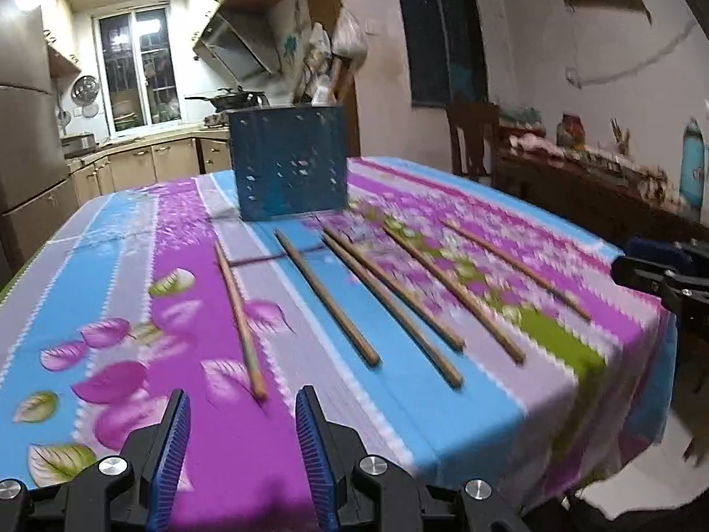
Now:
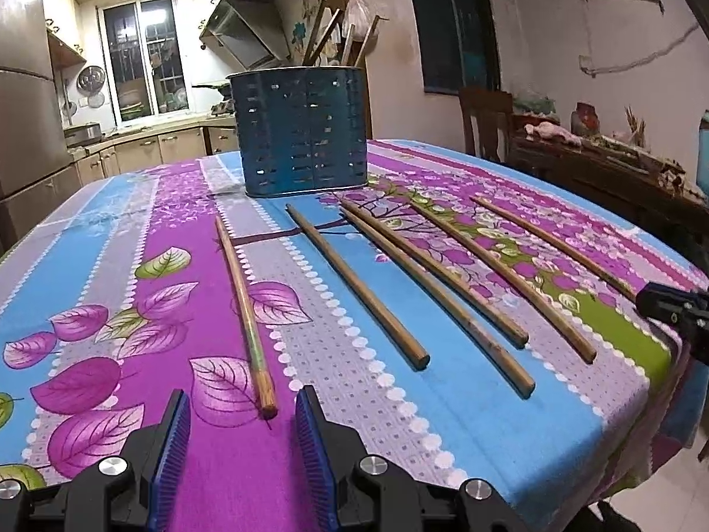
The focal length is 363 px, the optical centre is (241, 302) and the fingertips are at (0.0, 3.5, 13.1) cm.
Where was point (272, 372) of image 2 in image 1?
[263, 371]
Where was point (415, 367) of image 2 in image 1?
[370, 367]
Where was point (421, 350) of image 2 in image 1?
[375, 354]
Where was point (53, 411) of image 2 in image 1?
[93, 402]
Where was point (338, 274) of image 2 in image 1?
[315, 293]
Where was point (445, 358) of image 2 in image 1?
[395, 361]
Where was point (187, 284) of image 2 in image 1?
[193, 302]
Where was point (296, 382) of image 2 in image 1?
[281, 378]
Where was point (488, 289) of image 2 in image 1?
[439, 305]
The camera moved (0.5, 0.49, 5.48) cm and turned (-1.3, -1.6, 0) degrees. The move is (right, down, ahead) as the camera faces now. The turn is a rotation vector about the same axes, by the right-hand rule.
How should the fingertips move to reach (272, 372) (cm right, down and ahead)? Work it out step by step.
Match in image 1: (263, 371)
Lens distortion: small
With the camera's turn undone = (263, 371) rotated by (1.3, 1.6, 0) degrees = (273, 363)
Shift in y = 363 − 372 = -9 px, too small to triangulate
Depth ≈ 15.4 cm
Right of the camera = (x − centre x) × depth ÷ focal length = (272 − 241) × 15.4 ÷ 363 = 1.3 cm
Down from the camera = (y − centre y) × depth ÷ focal length = (372 − 302) × 15.4 ÷ 363 = 3.0 cm
Offset = (right, down, depth) − fingertips = (1.3, 3.0, 15.4) − (0.0, 3.5, 13.1) = (1.3, -0.5, 2.3) cm
Is that point where the fingertips would close? no
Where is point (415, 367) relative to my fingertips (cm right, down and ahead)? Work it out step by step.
Match in image 1: (370, 367)
Lens distortion: too large to triangulate
Depth ≈ 14.1 cm
Right of the camera ≈ 7.4 cm
Down from the camera ≈ 2.8 cm
Offset = (right, down, depth) − fingertips = (7.4, 2.8, 14.1) − (0.0, 3.5, 13.1) = (7.4, -0.7, 1.0) cm
Is that point where the fingertips would close? no
